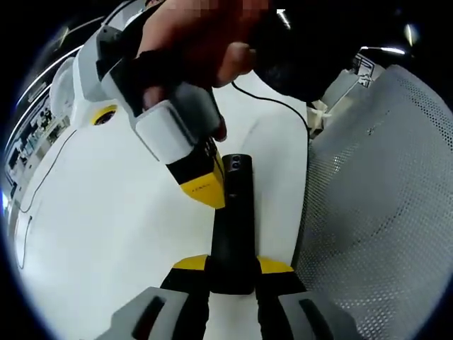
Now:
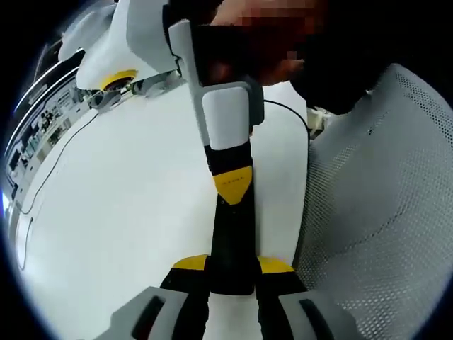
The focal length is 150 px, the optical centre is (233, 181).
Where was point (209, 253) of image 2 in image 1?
[209, 253]
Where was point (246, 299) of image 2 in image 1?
[246, 299]
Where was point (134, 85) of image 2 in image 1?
hidden
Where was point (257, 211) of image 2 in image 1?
[257, 211]
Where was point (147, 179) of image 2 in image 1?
[146, 179]
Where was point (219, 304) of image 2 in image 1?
[220, 304]
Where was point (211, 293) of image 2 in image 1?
[211, 293]
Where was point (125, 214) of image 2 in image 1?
[125, 214]
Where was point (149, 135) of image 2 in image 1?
hidden
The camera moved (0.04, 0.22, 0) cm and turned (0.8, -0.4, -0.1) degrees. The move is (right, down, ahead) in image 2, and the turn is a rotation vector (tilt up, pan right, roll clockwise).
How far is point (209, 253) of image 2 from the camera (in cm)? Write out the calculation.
In image 1: (209, 253)
Lens distortion: too large to triangulate
Depth ≈ 12.7 cm
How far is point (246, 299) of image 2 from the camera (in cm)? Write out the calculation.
In image 1: (246, 299)
Lens distortion: too large to triangulate
Depth ≈ 10.0 cm
